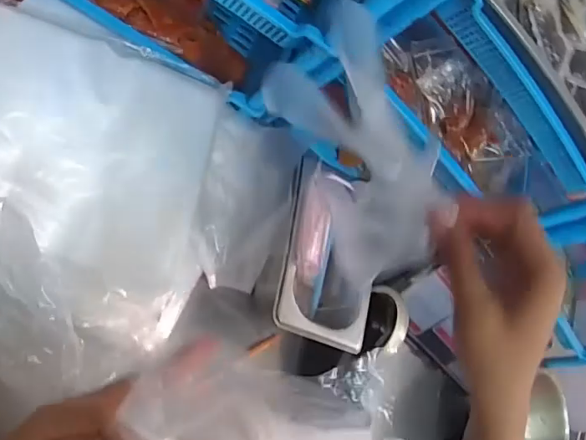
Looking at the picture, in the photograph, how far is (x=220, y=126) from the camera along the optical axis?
1.696 feet

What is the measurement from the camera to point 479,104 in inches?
24.31

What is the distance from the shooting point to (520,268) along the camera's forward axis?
21.7 cm

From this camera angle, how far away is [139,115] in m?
0.46

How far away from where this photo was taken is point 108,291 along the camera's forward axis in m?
0.43

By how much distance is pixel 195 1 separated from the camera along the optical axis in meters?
0.60

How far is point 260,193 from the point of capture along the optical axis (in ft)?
1.72

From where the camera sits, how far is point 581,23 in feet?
1.56
